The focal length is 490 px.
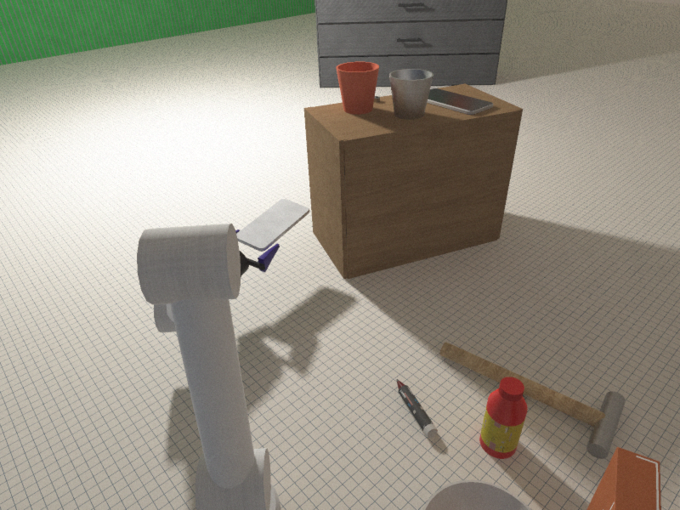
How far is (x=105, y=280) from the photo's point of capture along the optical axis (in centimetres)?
105.2

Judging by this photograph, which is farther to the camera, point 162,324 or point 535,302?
point 535,302

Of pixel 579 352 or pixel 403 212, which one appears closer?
pixel 579 352

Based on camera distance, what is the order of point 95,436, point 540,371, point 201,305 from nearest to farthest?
point 201,305 → point 95,436 → point 540,371

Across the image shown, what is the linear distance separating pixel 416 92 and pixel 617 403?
0.613 metres

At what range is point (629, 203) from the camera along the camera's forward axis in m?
1.256

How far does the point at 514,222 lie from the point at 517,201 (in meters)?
0.110

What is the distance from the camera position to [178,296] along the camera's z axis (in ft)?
1.381

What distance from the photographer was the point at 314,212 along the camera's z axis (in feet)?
3.713

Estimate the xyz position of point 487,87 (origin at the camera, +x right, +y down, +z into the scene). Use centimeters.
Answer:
(65.1, -73.8, 214.5)

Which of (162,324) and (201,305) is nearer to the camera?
(201,305)

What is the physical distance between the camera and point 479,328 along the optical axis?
89.2 cm

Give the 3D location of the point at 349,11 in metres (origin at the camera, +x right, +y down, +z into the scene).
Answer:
(0.041, -1.020, 2.034)

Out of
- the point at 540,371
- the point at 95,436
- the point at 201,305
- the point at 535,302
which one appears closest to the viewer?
the point at 201,305

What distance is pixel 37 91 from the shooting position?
2.330 m

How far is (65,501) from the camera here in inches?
25.41

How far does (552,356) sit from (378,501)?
399mm

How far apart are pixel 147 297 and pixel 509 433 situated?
19.37 inches

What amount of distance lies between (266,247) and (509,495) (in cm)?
56.9

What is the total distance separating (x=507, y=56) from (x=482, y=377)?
7.598 ft

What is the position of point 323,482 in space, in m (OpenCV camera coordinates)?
(-0.022, 0.307, 0.656)

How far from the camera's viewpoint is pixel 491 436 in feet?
2.167

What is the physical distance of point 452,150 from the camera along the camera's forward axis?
0.952 meters
